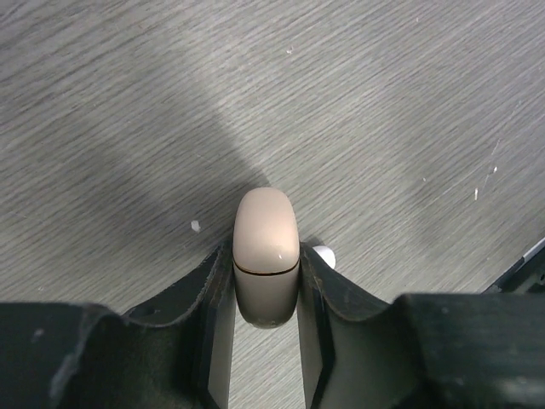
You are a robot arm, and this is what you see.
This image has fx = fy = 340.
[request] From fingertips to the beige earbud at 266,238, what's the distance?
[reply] 1.8 in
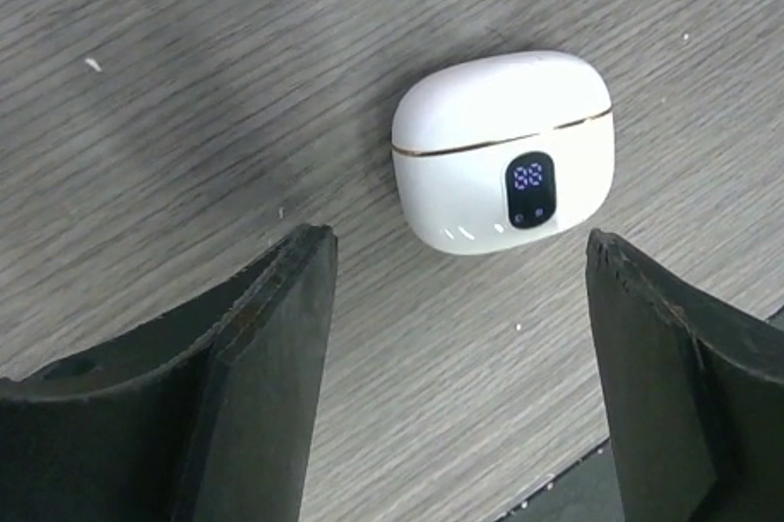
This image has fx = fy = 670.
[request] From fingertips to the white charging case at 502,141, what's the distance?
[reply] 1.0 in
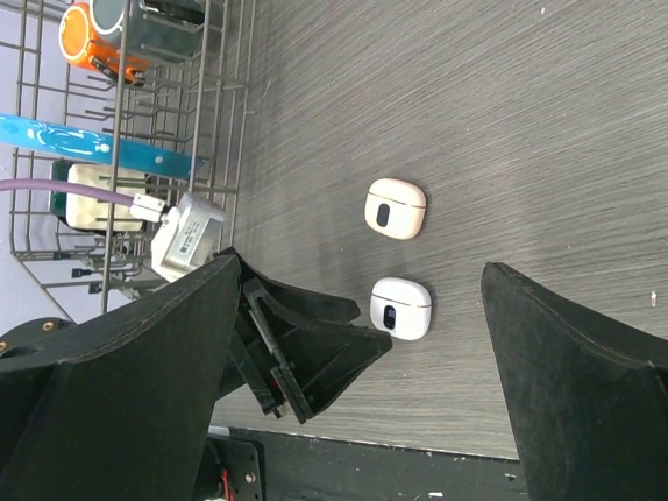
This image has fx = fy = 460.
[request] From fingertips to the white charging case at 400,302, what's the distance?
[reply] 8.0 in
